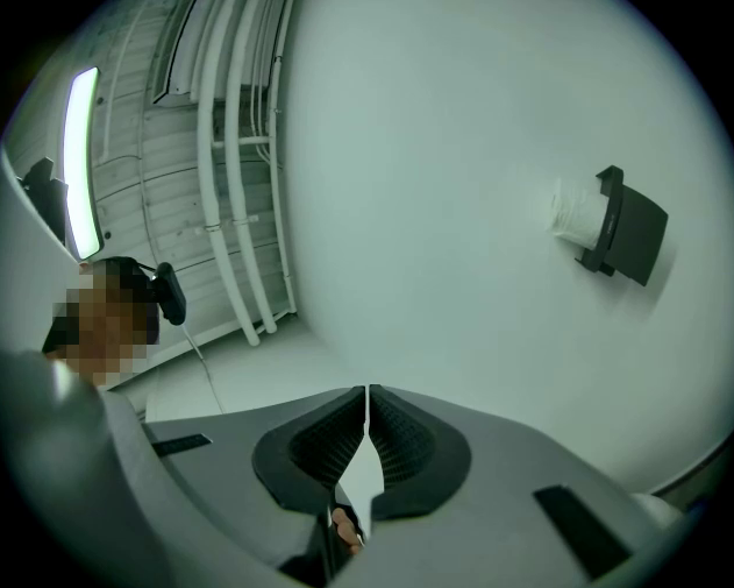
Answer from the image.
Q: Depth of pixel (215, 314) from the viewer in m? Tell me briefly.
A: Maybe 1.153m.
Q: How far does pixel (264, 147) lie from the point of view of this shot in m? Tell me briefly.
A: The camera is 0.808m from pixel (264, 147).
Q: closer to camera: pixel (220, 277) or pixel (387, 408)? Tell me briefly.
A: Looks like pixel (387, 408).
